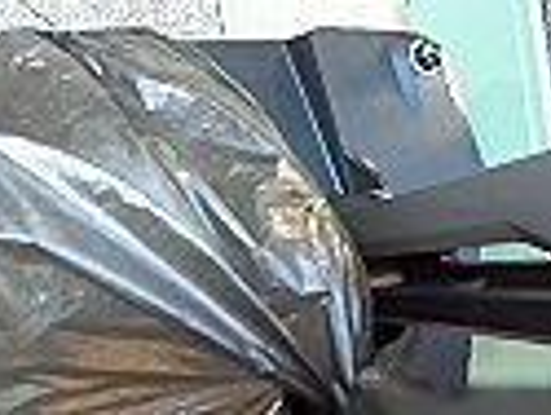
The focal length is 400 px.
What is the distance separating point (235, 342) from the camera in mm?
119

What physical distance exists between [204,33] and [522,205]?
2.300 ft

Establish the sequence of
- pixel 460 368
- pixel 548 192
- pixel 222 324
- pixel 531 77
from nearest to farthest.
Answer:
pixel 222 324, pixel 548 192, pixel 460 368, pixel 531 77

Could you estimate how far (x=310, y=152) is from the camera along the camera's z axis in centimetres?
55.4

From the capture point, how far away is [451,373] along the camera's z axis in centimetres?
51.3

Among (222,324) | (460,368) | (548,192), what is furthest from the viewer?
(460,368)

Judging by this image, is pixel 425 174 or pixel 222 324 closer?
pixel 222 324

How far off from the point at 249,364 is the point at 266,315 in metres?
0.01

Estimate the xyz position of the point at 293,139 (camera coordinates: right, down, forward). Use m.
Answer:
(0.023, -0.093, 0.548)

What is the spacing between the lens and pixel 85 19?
66.8 cm

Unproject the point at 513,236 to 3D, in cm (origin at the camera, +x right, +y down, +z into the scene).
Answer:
(9.3, 1.1, 16.5)

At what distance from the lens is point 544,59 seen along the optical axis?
795 mm

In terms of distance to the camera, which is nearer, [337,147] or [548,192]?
[548,192]

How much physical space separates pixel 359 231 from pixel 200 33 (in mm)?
652

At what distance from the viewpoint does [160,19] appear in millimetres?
718

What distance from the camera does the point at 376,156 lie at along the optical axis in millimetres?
553

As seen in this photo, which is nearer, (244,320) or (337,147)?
(244,320)

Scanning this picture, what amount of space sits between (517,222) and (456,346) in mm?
407

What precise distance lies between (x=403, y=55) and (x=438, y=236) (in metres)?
0.49

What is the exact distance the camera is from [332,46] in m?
0.56

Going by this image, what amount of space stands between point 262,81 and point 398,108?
0.20m

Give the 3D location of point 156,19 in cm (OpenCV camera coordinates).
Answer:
(-21.8, -34.2, 71.3)

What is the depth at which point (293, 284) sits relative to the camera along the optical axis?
0.12 meters
